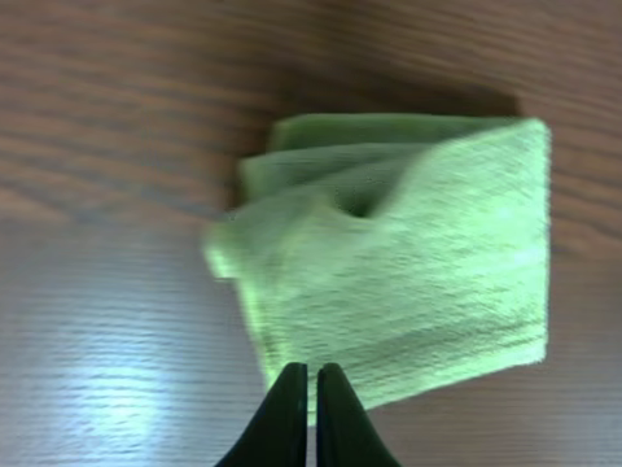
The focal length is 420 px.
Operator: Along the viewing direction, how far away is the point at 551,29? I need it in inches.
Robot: 9.2 in
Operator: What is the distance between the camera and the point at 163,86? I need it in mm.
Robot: 194 mm
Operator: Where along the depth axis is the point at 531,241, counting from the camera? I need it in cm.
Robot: 20.6 cm
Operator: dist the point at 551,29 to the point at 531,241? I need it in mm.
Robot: 124 mm
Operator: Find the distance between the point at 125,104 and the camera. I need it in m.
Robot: 0.191 m
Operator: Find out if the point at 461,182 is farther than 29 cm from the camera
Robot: No
